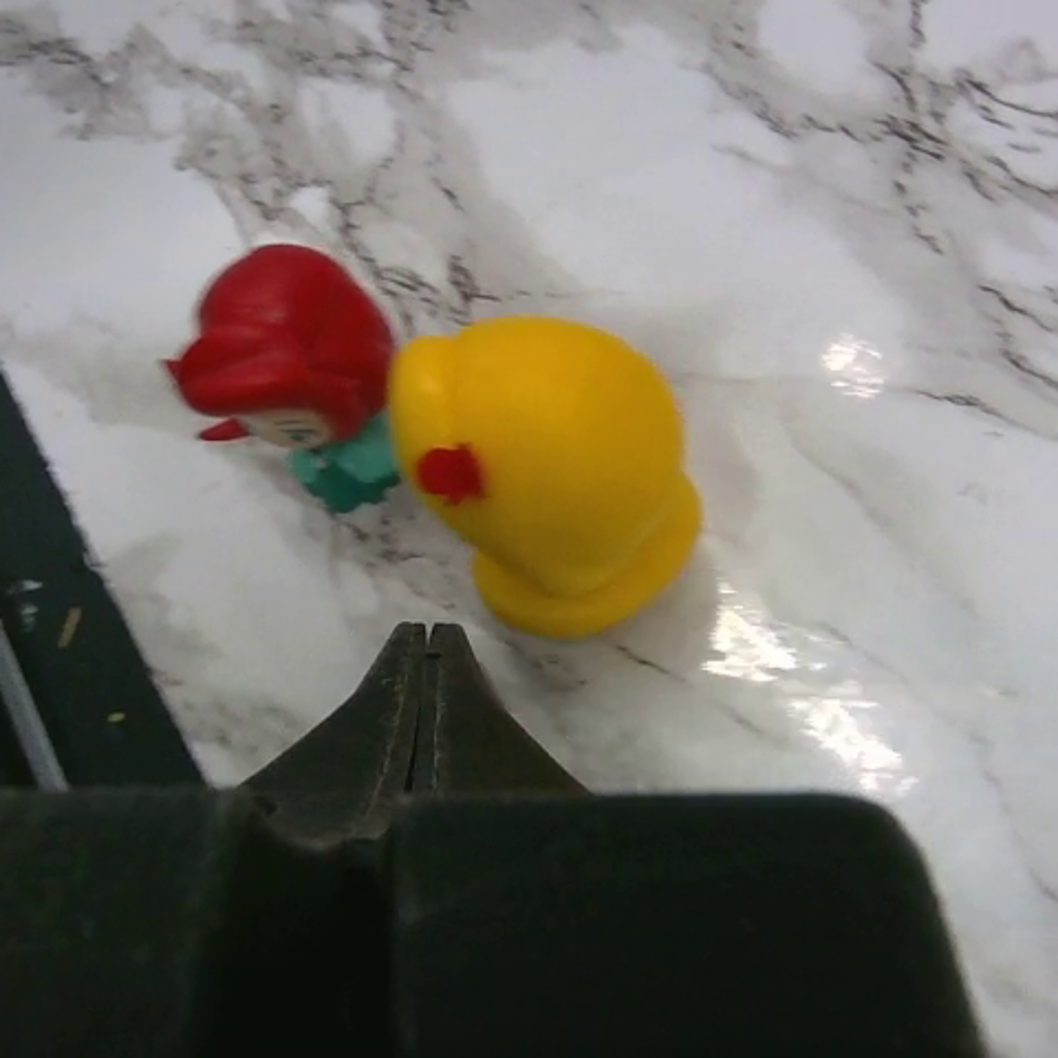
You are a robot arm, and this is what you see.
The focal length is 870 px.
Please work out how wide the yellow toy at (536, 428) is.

About 3.5 centimeters.

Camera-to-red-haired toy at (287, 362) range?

About 13.1 centimeters.

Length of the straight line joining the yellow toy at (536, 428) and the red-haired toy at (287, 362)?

About 4.6 centimeters.

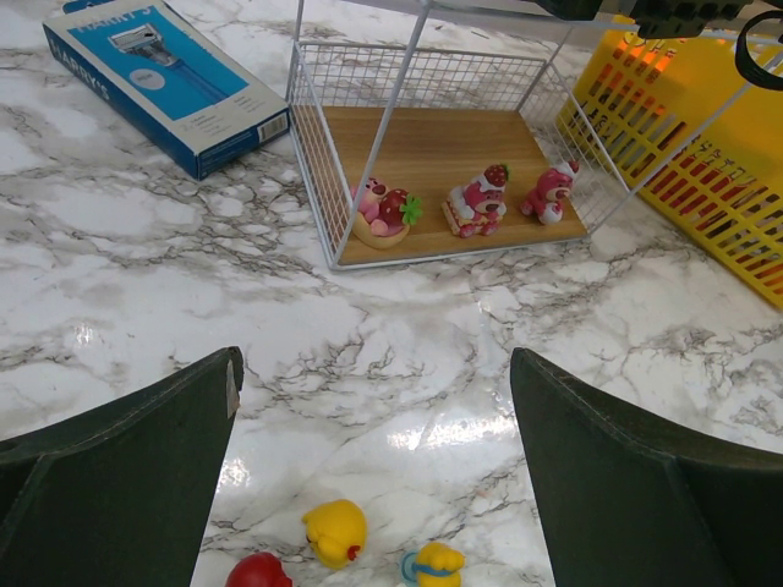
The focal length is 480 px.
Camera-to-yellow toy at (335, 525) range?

About 28.3 centimeters.

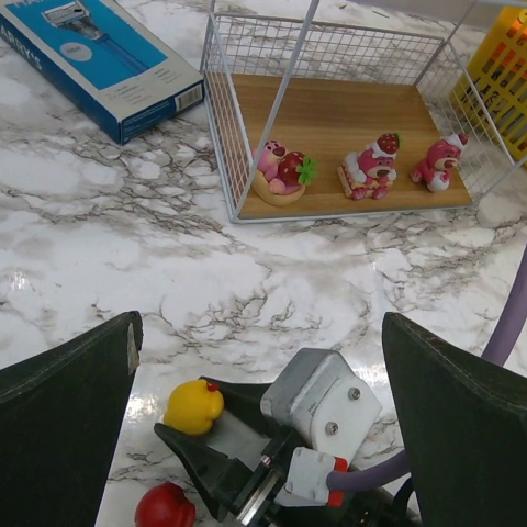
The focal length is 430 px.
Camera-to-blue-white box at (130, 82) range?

About 41.9 centimeters.

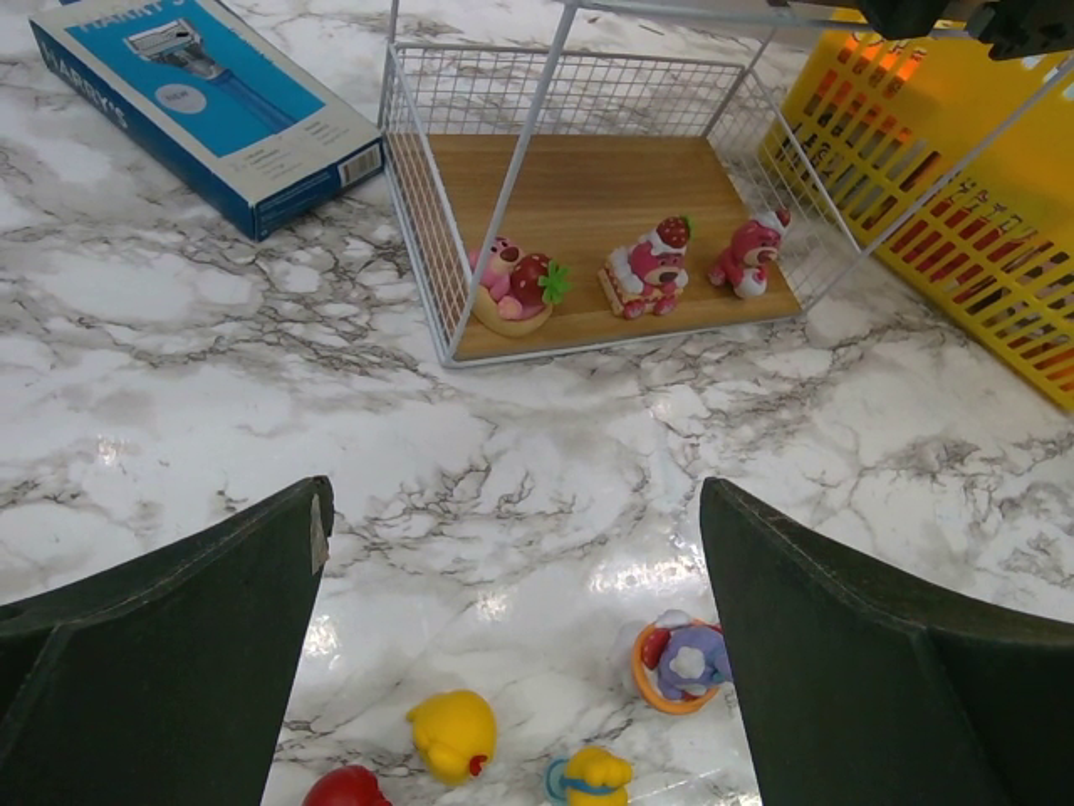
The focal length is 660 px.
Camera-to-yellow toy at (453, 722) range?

About 28.0 centimeters.

